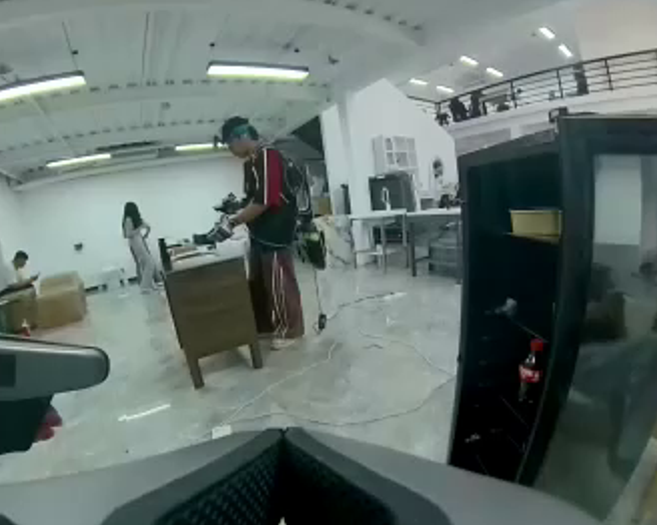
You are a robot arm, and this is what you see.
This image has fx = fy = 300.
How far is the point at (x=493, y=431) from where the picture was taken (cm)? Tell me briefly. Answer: Seen from the camera, the point at (x=493, y=431) lies at a depth of 77 cm.
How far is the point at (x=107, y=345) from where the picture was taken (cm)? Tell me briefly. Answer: Seen from the camera, the point at (x=107, y=345) lies at a depth of 245 cm.
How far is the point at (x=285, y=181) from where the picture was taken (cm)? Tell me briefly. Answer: Seen from the camera, the point at (x=285, y=181) lies at a depth of 204 cm.
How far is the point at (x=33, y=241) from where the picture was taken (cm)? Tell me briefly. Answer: Seen from the camera, the point at (x=33, y=241) lies at a depth of 439 cm.
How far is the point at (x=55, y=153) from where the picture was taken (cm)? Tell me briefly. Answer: Seen from the camera, the point at (x=55, y=153) lies at a depth of 405 cm.
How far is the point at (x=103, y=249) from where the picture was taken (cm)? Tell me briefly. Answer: Seen from the camera, the point at (x=103, y=249) lies at a depth of 504 cm.
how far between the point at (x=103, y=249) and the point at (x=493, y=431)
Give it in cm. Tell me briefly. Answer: Measured in 3D, the distance from the point at (x=103, y=249) to the point at (x=493, y=431) is 657 cm.
